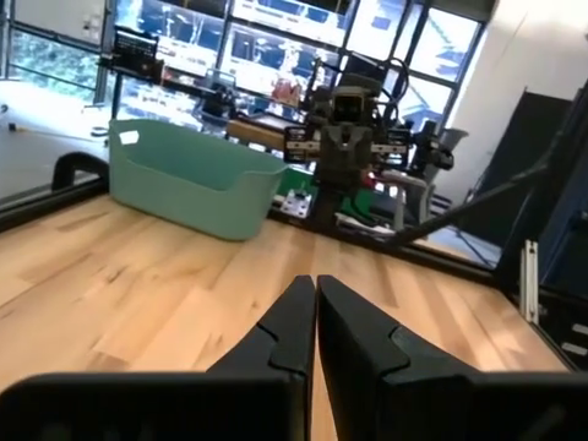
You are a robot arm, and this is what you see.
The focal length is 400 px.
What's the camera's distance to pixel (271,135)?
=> 2.040 m
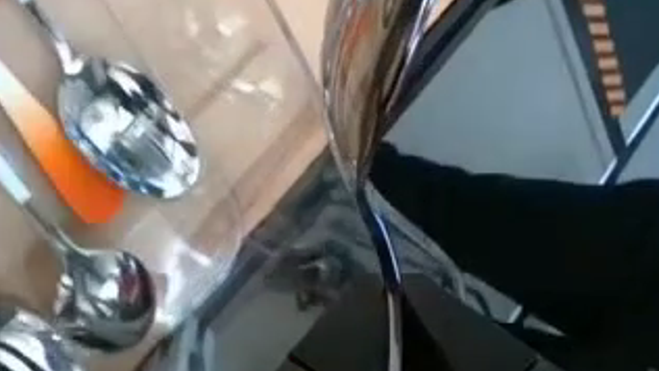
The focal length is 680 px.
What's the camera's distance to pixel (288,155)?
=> 0.292 m
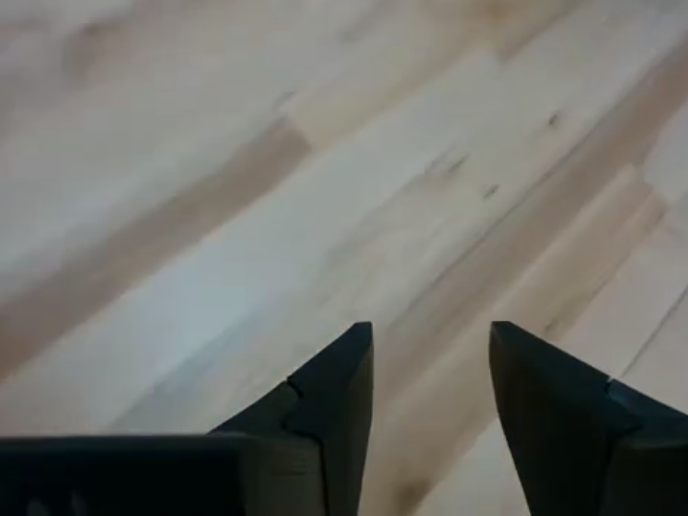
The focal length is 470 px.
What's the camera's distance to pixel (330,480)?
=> 0.062 m
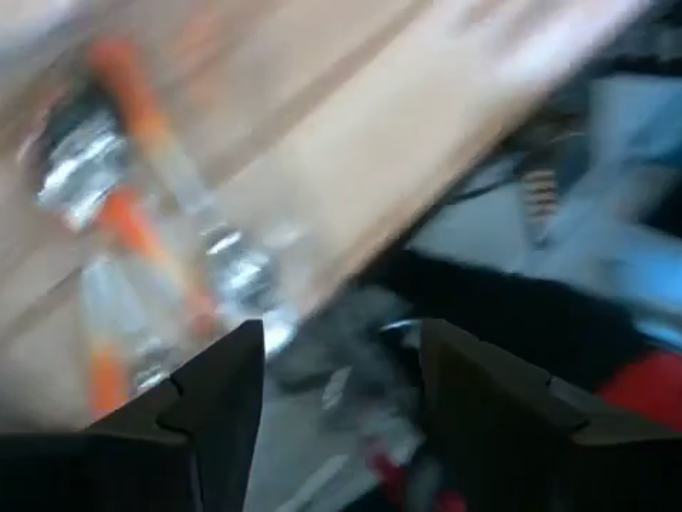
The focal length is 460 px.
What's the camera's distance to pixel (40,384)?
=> 0.242 m
